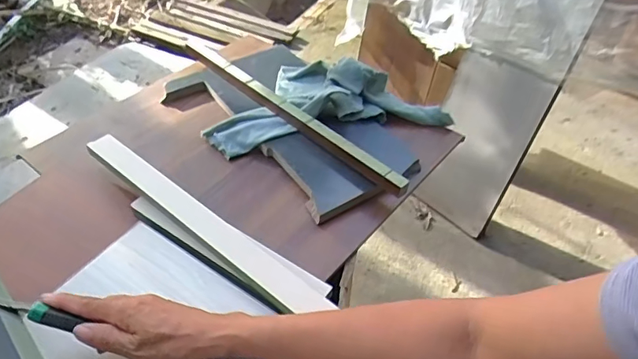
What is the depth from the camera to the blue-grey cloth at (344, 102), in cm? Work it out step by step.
Edge pixels: (209, 143), (441, 108)
Real size across the view ~ 36.0 cm
Size in the image = sqrt((441 - 209)**2 + (143 - 108)**2) = 235 px
Focal length ~ 490 px
Depth = focal length * real size / size in the image = 490 * 36.0 / 235 = 75.1 cm
